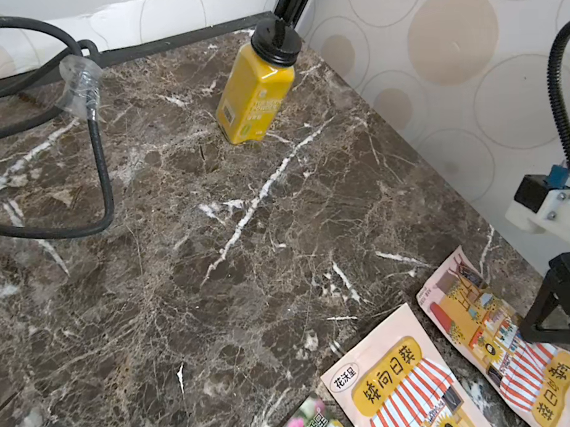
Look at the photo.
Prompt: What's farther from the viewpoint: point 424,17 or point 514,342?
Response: Point 424,17

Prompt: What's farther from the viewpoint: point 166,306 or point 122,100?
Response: Point 122,100

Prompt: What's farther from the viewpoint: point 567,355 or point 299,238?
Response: Point 567,355

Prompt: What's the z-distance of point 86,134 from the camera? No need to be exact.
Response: About 35 centimeters

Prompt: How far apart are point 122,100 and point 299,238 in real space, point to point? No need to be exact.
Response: About 21 centimeters

